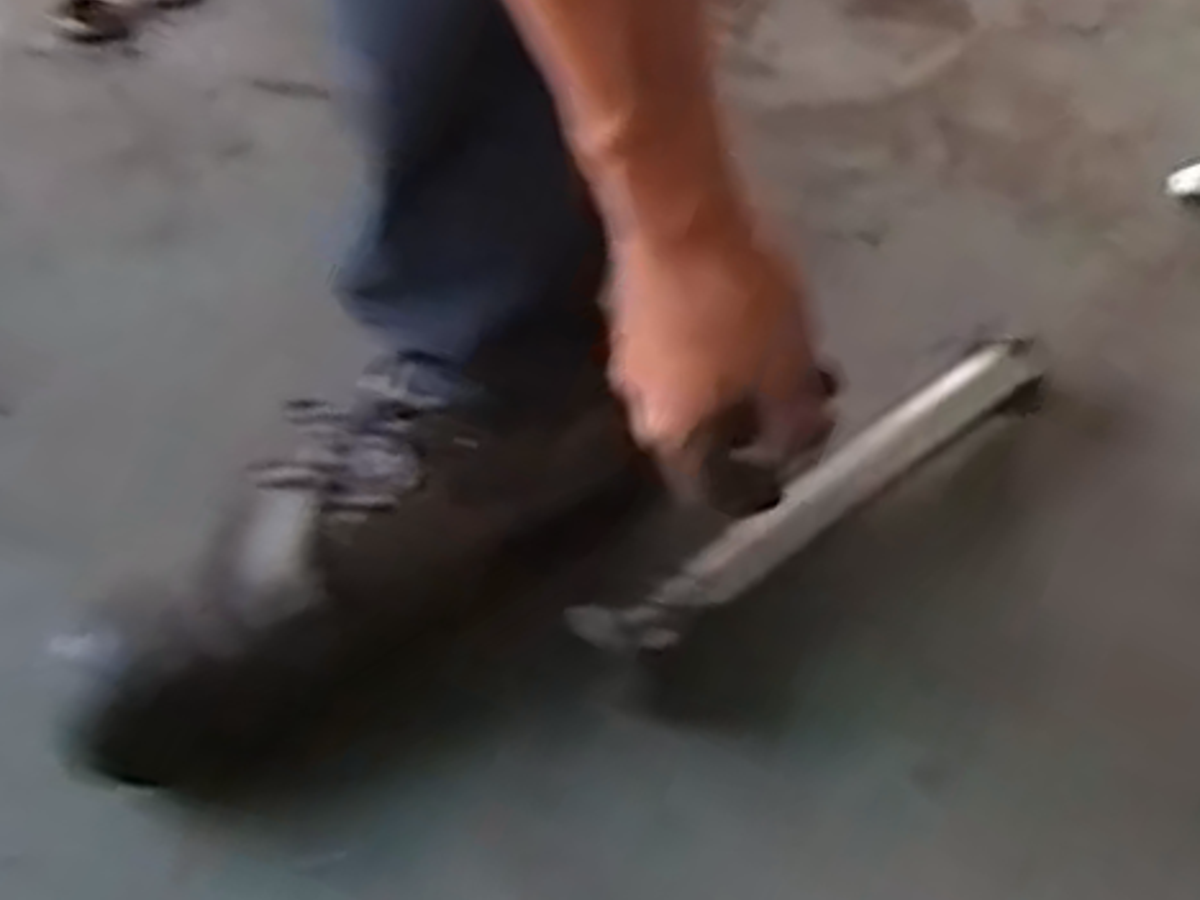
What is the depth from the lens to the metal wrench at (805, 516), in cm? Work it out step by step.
Opposite edges: (595, 646), (1043, 353)
True size across the line of sight: about 25.2 cm
Size in pixels = sqrt((1043 - 595)^2 + (646 - 353)^2) = 535 px
Focal length: about 1630 px
Distance = focal length * true size / size in pixels = 1630 * 25.2 / 535 = 76.8 cm
